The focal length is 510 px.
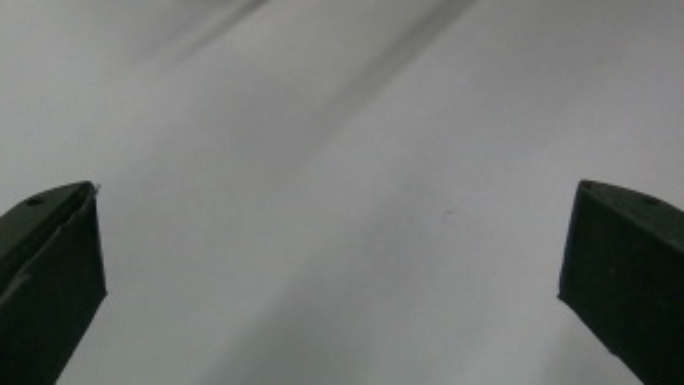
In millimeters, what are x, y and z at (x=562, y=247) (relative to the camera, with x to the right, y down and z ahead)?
(68, 17, 168)

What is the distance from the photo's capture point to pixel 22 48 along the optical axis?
200 millimetres

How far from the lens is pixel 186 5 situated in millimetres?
216

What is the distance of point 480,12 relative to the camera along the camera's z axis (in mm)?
219

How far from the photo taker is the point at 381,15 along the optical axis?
0.710 ft

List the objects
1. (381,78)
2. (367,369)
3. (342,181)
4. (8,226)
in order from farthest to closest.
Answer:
(381,78) > (342,181) > (367,369) > (8,226)

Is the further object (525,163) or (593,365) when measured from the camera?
(525,163)

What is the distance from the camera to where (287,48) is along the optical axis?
0.20m

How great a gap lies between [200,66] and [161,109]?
2.5 cm

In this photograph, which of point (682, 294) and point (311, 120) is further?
point (311, 120)

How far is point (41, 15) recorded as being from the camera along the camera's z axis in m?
0.21

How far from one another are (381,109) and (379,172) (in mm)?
28

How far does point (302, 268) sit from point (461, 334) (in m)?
0.05

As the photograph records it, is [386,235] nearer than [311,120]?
Yes

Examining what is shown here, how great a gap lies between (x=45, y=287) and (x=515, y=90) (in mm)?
176

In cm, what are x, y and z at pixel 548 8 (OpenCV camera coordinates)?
(8.6, -7.8, 22.1)

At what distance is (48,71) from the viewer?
194mm

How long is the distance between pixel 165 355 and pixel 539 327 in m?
0.11

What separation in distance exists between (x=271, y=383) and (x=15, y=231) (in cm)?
9.2

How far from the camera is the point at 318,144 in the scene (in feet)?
0.60

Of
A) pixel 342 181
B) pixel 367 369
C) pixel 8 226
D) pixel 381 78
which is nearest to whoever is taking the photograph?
pixel 8 226

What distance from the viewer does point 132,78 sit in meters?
0.19

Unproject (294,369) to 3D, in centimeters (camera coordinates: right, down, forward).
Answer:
(-1.4, 5.0, 14.5)
